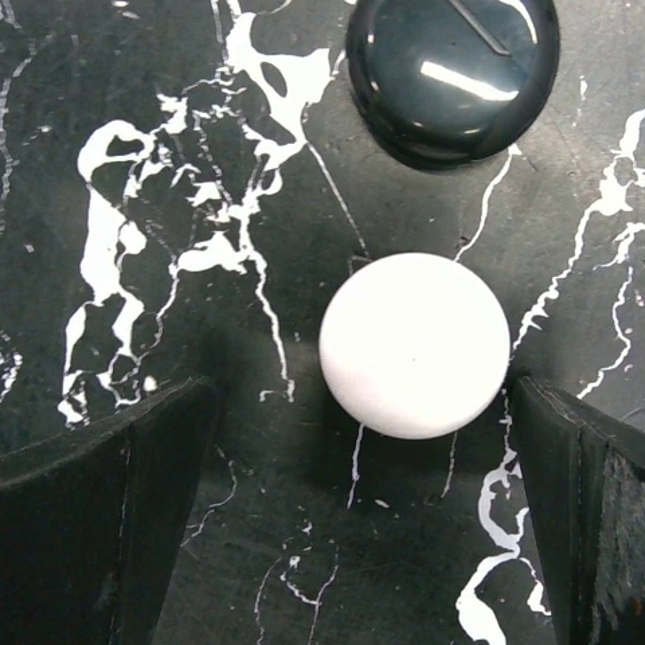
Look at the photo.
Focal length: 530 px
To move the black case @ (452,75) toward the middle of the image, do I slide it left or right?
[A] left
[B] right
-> [A] left
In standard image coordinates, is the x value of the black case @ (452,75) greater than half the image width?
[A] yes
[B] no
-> [A] yes
